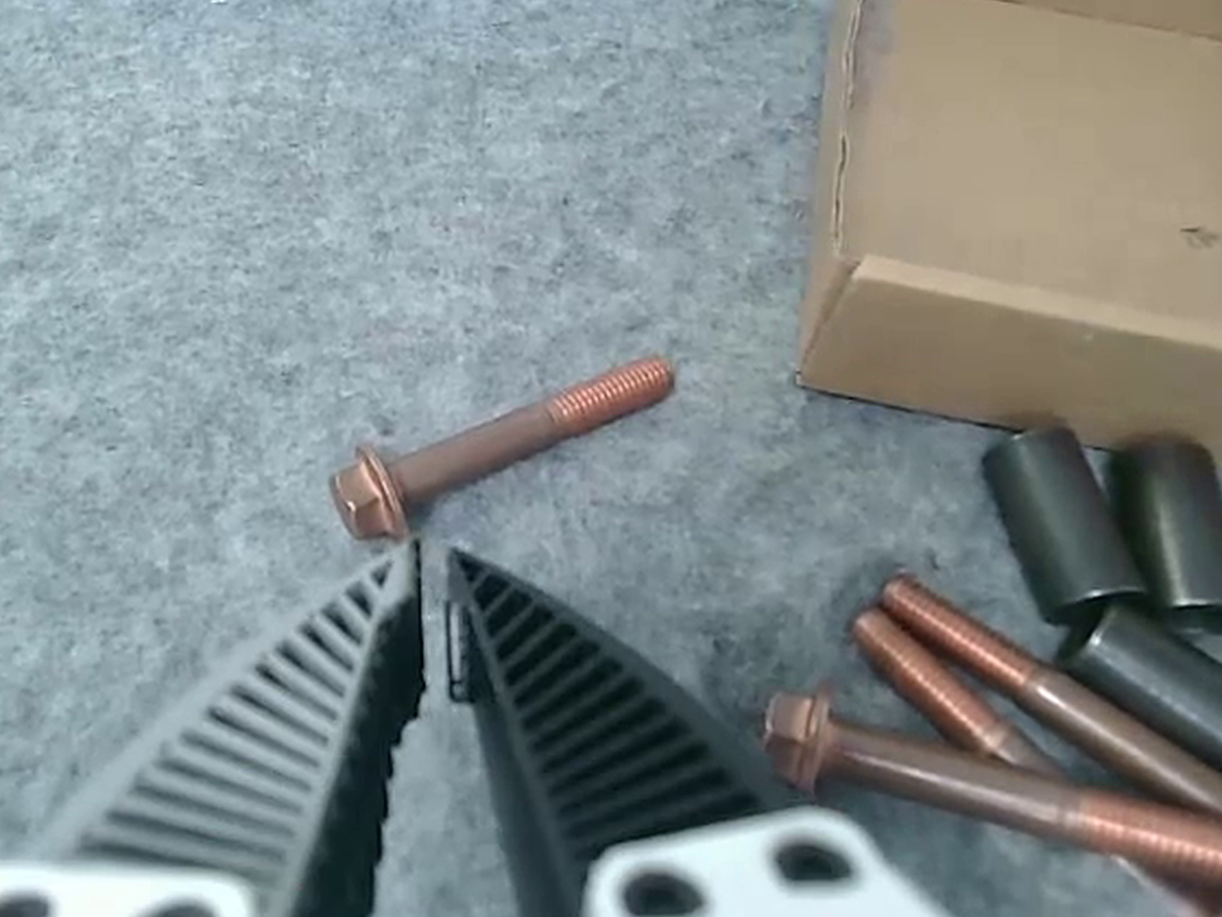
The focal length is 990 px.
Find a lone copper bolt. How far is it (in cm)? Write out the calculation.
Location: (494, 446)
Edge pixels: (337, 507), (649, 407)
Apparent size = √((649 − 337)² + (507 − 407)²) = 328 px
Real size ≈ 6.5 cm
Distance = focal length × real size ÷ apparent size = 990 × 6.5 ÷ 328 = 19.6 cm
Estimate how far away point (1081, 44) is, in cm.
25.8
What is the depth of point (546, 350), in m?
0.205
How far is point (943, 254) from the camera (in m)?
0.223
